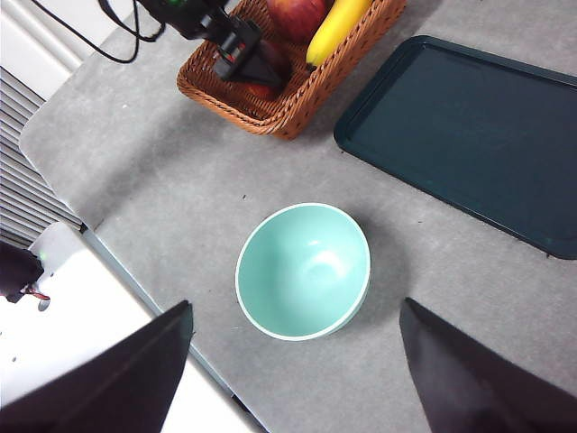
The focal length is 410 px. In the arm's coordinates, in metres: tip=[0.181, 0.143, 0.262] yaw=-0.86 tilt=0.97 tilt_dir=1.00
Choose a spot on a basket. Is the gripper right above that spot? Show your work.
Basket: pixel (281, 117)
Going straight down, the gripper lands at: (416, 404)
Error right in the picture ≈ -0.086 m
Error up in the picture ≈ 0.262 m
Picture right, in the arm's axes = (cos(yaw), sin(yaw)) = (cos(-0.86), sin(-0.86)) = (0.652, -0.758)
Picture up, in the arm's axes = (-sin(yaw), cos(yaw)) = (0.758, 0.652)
Move = error right × picture right + error up × picture up = -0.086 × (0.652, -0.758) + 0.262 × (0.758, 0.652) = (0.143, 0.236) m
Target = tip + move = (0.181, 0.143) + (0.143, 0.236) = (0.324, 0.379) m
Distance to move = √(0.143² + 0.236²) = 0.276 m
Lined up (within 0.02 m)? 0.276 ≥ 0.02, so no
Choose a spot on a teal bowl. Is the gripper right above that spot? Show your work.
Teal bowl: pixel (303, 266)
Going straight down, the gripper lands at: (416, 404)
Error right in the picture ≈ -0.087 m
Error up in the picture ≈ 0.123 m
Picture right, in the arm's axes = (cos(yaw), sin(yaw)) = (cos(-0.86), sin(-0.86)) = (0.652, -0.758)
Picture up, in the arm's axes = (-sin(yaw), cos(yaw)) = (0.758, 0.652)
Move = error right × picture right + error up × picture up = -0.087 × (0.652, -0.758) + 0.123 × (0.758, 0.652) = (0.037, 0.146) m
Target = tip + move = (0.181, 0.143) + (0.037, 0.146) = (0.218, 0.289) m
Distance to move = √(0.037² + 0.146²) = 0.151 m
Lined up (within 0.02 m)? 0.151 ≥ 0.02, so no
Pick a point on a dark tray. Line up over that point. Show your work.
Dark tray: pixel (471, 125)
Going straight down, the gripper lands at: (416, 404)
Error right in the picture ≈ 0.090 m
Error up in the picture ≈ 0.244 m
Picture right, in the arm's axes = (cos(yaw), sin(yaw)) = (cos(-0.86), sin(-0.86)) = (0.652, -0.758)
Picture up, in the arm's axes = (-sin(yaw), cos(yaw)) = (0.758, 0.652)
Move = error right × picture right + error up × picture up = 0.090 × (0.652, -0.758) + 0.244 × (0.758, 0.652) = (0.244, 0.091) m
Target = tip + move = (0.181, 0.143) + (0.244, 0.091) = (0.425, 0.234) m
Distance to move = √(0.244² + 0.091²) = 0.260 m
Lined up before moving (within 0.02 m)? 0.260 ≥ 0.02, so no
